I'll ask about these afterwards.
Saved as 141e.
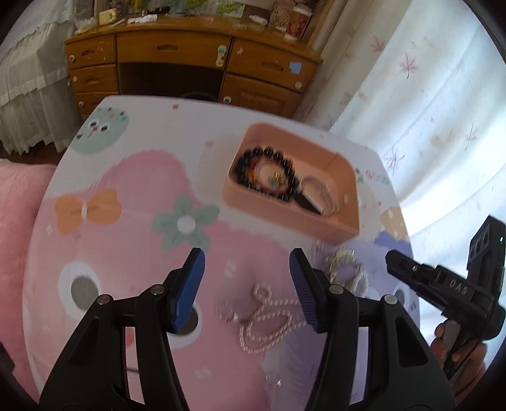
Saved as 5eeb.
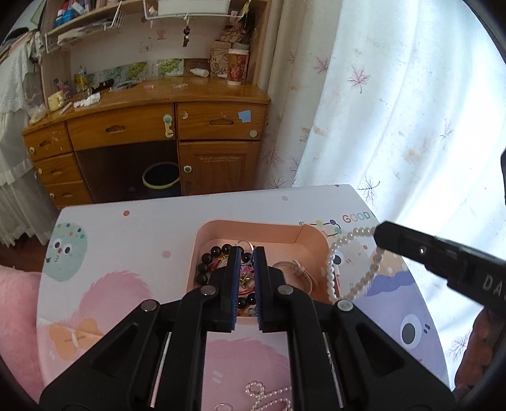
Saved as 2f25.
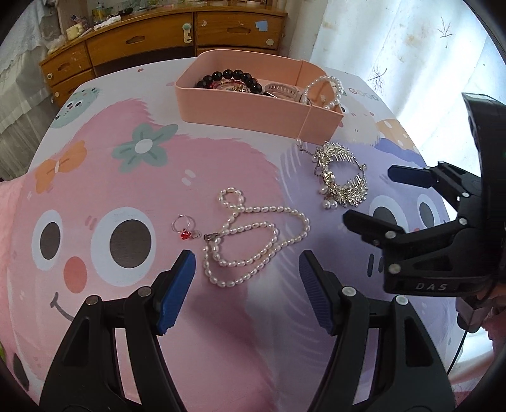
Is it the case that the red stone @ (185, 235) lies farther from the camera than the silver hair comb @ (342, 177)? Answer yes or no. No
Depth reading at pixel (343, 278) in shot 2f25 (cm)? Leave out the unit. 14.2
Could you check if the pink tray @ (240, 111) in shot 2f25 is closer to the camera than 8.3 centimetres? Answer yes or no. No
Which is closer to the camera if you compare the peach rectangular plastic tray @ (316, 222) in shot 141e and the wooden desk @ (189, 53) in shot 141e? peach rectangular plastic tray
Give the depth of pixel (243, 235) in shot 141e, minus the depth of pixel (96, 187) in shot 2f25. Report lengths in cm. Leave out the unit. 7.1
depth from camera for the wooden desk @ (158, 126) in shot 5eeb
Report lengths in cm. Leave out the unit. 63.6
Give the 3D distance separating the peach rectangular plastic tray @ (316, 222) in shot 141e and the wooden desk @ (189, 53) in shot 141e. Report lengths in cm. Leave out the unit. 75.6
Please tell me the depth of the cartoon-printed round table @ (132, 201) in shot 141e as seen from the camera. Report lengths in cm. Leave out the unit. 20.9
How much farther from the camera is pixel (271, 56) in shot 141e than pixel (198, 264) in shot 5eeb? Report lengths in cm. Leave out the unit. 34.7
